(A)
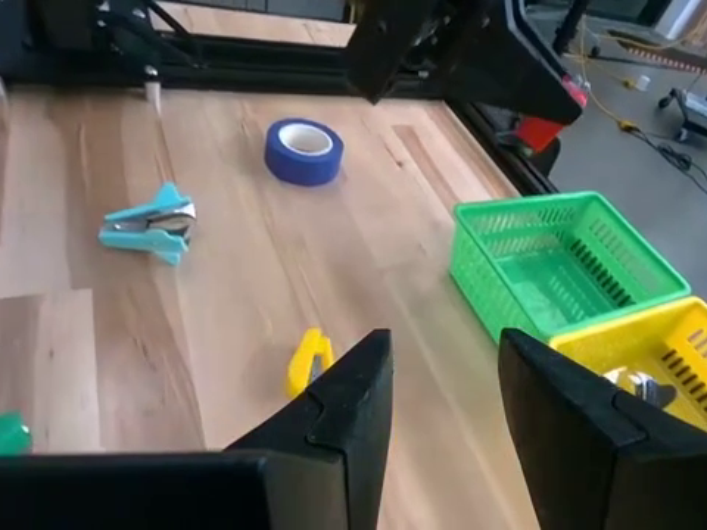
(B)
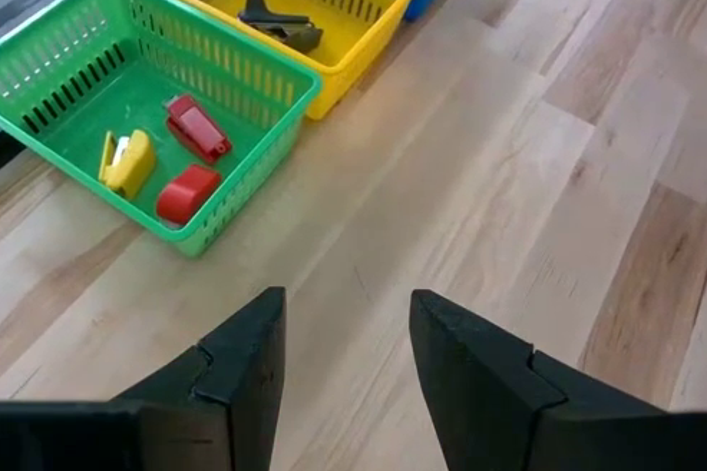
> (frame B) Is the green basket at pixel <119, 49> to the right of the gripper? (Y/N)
N
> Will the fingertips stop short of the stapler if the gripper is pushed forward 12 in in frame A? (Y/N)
N
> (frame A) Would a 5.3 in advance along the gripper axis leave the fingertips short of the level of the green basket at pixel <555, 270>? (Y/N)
Y
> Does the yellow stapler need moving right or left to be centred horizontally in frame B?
right
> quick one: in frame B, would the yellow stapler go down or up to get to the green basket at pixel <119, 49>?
up
